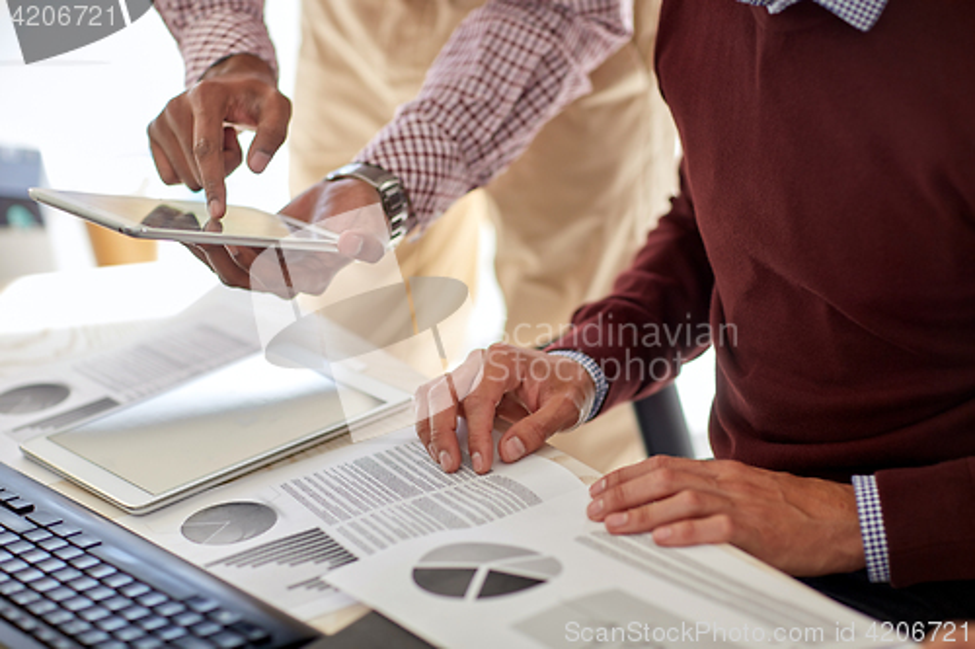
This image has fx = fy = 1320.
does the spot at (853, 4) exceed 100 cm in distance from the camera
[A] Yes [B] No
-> [B] No
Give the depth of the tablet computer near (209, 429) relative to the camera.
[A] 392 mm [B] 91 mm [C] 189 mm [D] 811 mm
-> [D] 811 mm
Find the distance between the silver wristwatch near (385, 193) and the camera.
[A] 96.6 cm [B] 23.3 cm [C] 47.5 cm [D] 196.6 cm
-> [A] 96.6 cm
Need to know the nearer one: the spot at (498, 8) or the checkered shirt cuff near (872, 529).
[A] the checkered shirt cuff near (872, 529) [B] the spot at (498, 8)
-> [A] the checkered shirt cuff near (872, 529)
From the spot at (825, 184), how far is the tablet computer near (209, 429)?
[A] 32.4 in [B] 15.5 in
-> [B] 15.5 in
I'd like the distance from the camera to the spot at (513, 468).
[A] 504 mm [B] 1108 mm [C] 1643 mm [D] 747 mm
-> [D] 747 mm
